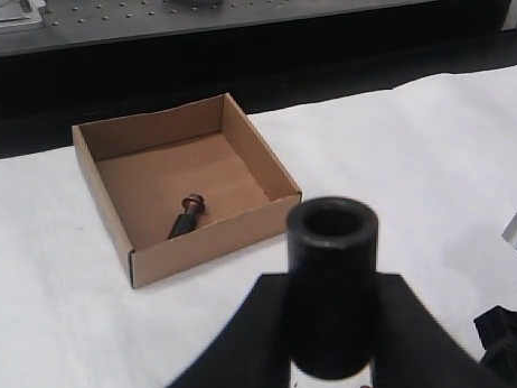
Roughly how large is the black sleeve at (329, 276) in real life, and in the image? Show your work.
True span ≈ 3.7 cm
Edges: (329, 196), (329, 379)
Apparent span = 379 - 196 = 183 px
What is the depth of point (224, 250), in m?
0.467
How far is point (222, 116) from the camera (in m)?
0.565
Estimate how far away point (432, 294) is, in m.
0.481
